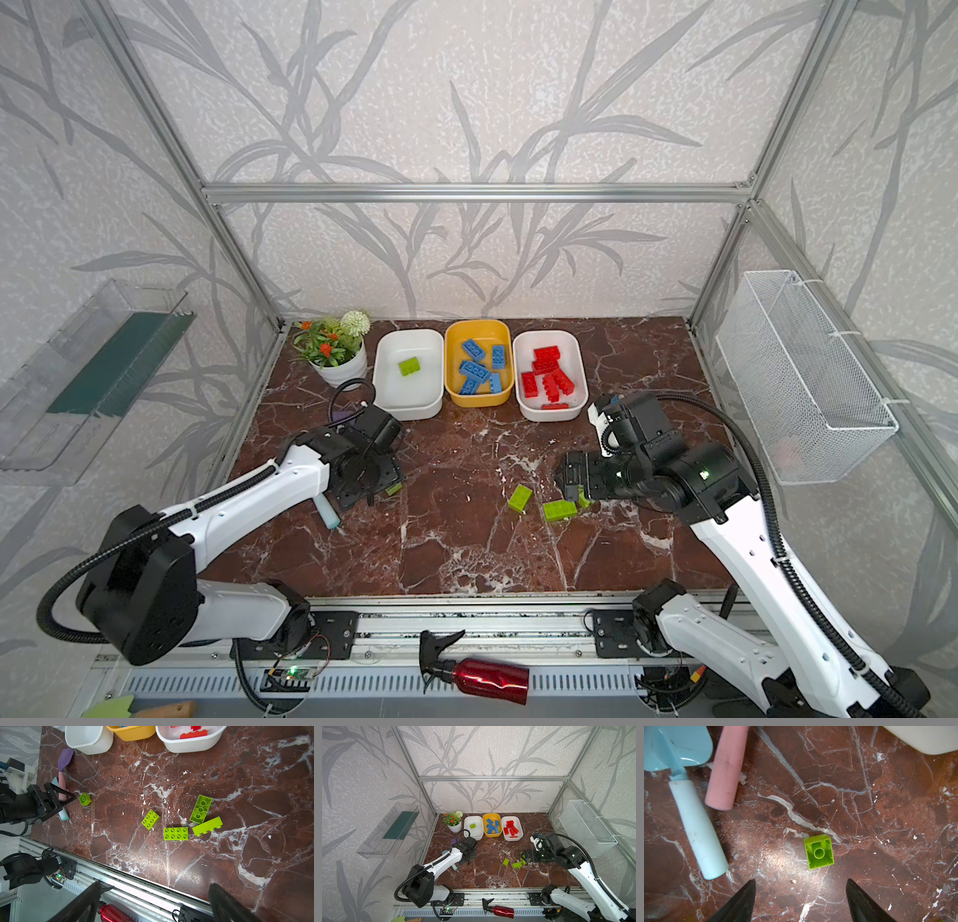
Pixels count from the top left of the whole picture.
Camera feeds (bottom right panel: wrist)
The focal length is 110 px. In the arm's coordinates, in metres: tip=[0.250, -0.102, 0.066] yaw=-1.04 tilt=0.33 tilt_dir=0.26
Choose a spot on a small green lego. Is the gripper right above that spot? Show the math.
Small green lego: pixel (819, 851)
Where the gripper would land: (795, 855)
Gap right in the picture ~ 0.029 m
Gap up in the picture ~ 0.011 m
Picture right, in the arm's axes = (cos(yaw), sin(yaw)) = (cos(-1.04), sin(-1.04)) = (0.506, -0.862)
Picture up, in the arm's axes = (-sin(yaw), cos(yaw)) = (0.862, 0.506)
Move = gap right * picture right + gap up * picture up = 0.029 * (0.506, -0.862) + 0.011 * (0.862, 0.506) = (0.024, -0.019) m
New position = tip + move = (0.250, -0.102) + (0.024, -0.019) = (0.274, -0.121) m
Length of the move = sqrt(0.024**2 + (-0.019)**2) = 0.031 m
Lined up (within 0.02 m)? 0.031 >= 0.02, so no
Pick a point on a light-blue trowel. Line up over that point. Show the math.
Light-blue trowel: pixel (695, 821)
Where the gripper would land: (795, 855)
Gap right in the picture ~ -0.104 m
Gap up in the picture ~ 0.050 m
Picture right, in the arm's axes = (cos(yaw), sin(yaw)) = (cos(-1.04), sin(-1.04)) = (0.506, -0.862)
Picture up, in the arm's axes = (-sin(yaw), cos(yaw)) = (0.862, 0.506)
Move = gap right * picture right + gap up * picture up = -0.104 * (0.506, -0.862) + 0.050 * (0.862, 0.506) = (-0.010, 0.115) m
New position = tip + move = (0.250, -0.102) + (-0.010, 0.115) = (0.240, 0.013) m
Length of the move = sqrt((-0.010)**2 + 0.115**2) = 0.115 m
Lined up before the move (within 0.02 m)? 0.115 >= 0.02, so no
